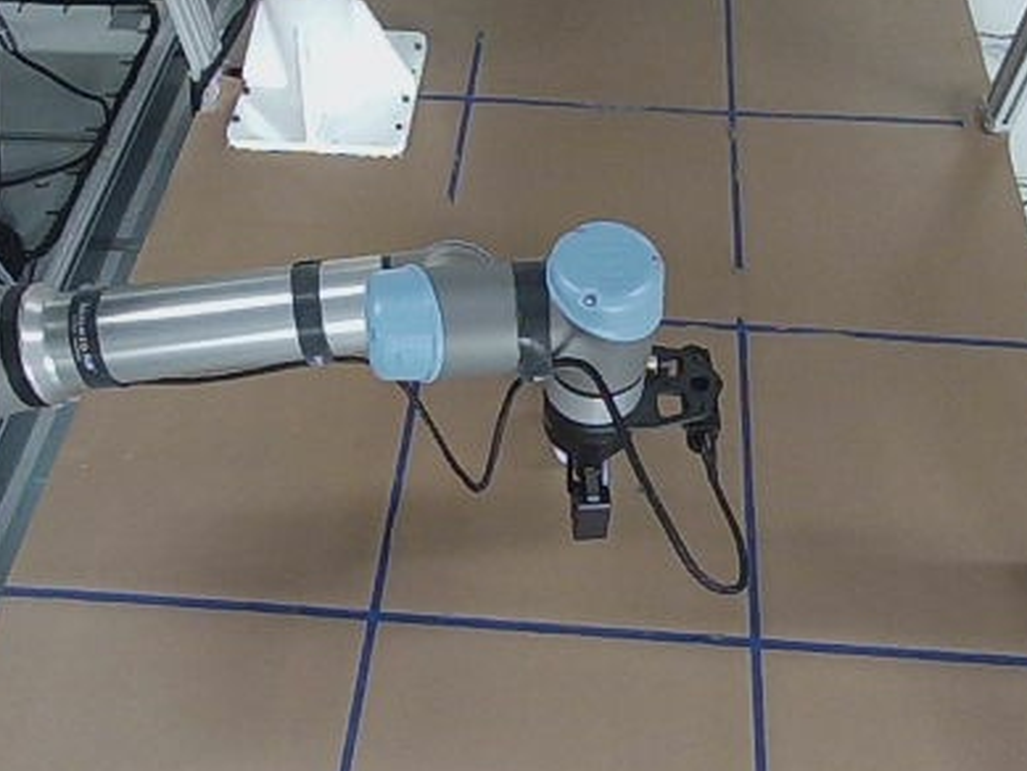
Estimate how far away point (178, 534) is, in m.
1.078
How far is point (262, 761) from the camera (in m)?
0.942
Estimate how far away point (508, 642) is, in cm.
101.0
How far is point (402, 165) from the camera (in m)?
1.402
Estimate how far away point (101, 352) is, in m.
0.720
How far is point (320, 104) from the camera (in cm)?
139.7
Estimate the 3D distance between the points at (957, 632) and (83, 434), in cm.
100.3
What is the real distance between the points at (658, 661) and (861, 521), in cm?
28.3
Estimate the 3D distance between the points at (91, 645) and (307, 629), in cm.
22.2
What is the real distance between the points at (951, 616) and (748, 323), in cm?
42.0
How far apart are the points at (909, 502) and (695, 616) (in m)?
0.284
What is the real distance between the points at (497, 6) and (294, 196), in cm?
51.4
